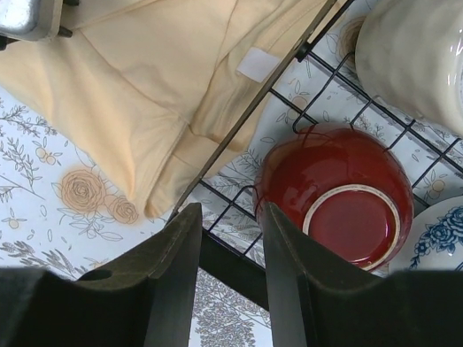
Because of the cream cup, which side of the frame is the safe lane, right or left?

Left

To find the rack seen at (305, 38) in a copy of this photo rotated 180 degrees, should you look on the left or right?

Left

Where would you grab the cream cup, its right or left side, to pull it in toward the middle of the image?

Left

